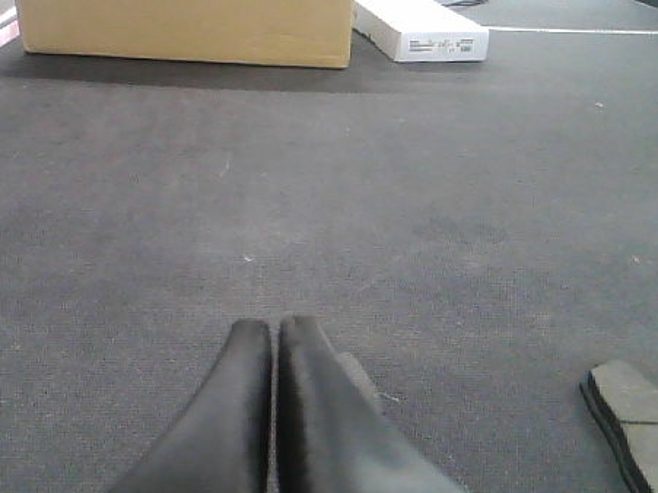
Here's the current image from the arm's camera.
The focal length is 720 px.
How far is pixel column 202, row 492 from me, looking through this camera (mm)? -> The scene depth at pixel column 202, row 492 is 75 millimeters.
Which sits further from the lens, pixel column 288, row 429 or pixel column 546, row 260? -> In terms of distance to the camera, between pixel column 546, row 260 and pixel column 288, row 429 the larger belongs to pixel column 546, row 260.
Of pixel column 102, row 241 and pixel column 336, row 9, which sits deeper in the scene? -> In terms of distance to the camera, between pixel column 102, row 241 and pixel column 336, row 9 the larger belongs to pixel column 336, row 9.
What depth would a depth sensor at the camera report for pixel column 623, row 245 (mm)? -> Pixel column 623, row 245 is at a depth of 559 millimeters.
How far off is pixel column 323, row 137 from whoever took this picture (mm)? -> The depth of pixel column 323, row 137 is 735 millimeters.
